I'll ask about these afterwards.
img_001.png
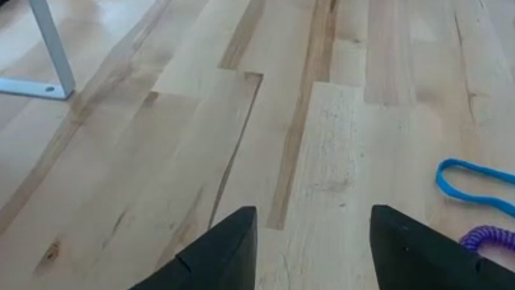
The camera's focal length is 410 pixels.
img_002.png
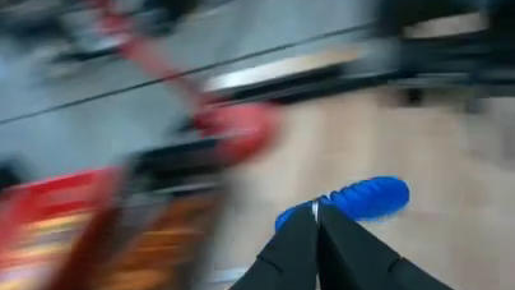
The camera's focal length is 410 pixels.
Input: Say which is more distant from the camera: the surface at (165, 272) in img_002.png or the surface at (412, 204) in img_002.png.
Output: surface at (412, 204) in img_002.png
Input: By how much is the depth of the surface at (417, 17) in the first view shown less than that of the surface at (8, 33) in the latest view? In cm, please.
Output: 363.5
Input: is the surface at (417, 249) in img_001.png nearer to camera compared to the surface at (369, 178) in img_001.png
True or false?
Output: True.
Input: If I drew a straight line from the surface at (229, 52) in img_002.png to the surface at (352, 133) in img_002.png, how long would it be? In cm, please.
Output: 276.4
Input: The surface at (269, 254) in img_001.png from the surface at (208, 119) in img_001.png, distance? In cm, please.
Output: 12.7
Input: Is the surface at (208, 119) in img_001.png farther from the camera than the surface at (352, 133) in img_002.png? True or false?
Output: False.
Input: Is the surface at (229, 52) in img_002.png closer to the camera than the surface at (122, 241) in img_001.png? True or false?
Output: False.
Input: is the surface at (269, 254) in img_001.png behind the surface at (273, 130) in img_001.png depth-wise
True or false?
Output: False.
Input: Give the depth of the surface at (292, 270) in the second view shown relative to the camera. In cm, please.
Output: 6.9
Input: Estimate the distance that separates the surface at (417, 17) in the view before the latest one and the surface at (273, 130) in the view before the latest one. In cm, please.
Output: 24.4
